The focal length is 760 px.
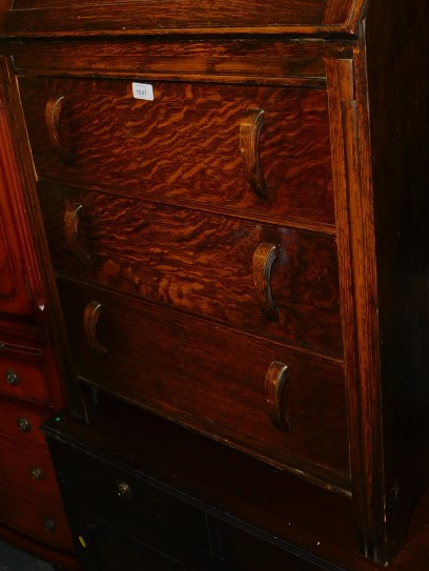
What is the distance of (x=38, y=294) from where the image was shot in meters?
1.80

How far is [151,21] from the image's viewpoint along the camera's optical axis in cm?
106

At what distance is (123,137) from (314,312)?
423 millimetres

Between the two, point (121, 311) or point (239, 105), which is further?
point (121, 311)

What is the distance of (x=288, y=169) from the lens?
1.01m

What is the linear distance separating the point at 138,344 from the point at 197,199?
38 centimetres

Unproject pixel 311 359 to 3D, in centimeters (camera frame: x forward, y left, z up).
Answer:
(113, -14, -11)

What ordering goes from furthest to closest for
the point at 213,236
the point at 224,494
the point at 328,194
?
the point at 224,494 → the point at 213,236 → the point at 328,194

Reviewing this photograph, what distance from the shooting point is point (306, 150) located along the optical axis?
98 centimetres

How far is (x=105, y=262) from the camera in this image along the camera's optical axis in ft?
4.54

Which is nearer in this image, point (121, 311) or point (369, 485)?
point (369, 485)

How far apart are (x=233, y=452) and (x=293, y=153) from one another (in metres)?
0.71

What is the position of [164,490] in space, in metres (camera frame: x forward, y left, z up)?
(1.47, 0.09, -0.38)

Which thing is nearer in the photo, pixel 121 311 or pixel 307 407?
pixel 307 407

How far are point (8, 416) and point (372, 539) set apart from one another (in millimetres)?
1137

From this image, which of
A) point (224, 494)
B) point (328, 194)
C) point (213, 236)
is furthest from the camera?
point (224, 494)

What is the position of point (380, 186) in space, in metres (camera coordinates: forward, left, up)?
(0.95, -0.21, 0.13)

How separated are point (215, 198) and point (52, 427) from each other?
0.78 m

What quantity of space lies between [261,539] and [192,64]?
2.62 ft

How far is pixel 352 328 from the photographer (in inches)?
40.7

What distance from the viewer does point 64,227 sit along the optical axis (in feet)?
4.62

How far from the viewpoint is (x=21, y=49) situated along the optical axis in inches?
50.6

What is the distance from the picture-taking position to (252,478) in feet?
4.68
